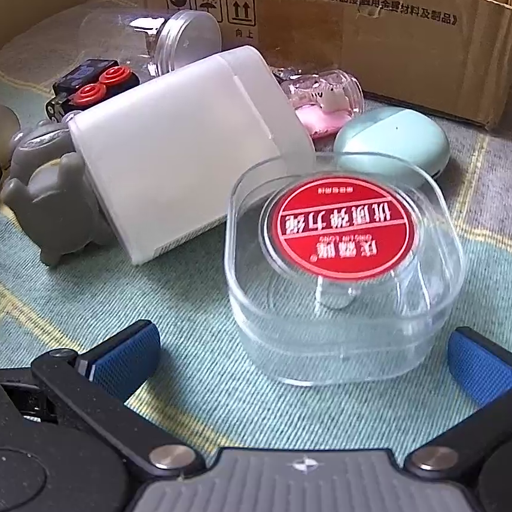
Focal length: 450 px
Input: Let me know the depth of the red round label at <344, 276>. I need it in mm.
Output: 123
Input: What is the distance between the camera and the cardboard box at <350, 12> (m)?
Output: 0.221
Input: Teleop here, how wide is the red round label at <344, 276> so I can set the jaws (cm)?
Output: 4.9
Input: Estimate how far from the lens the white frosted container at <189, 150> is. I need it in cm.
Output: 15.6
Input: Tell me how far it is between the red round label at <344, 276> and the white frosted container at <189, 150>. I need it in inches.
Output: 3.0
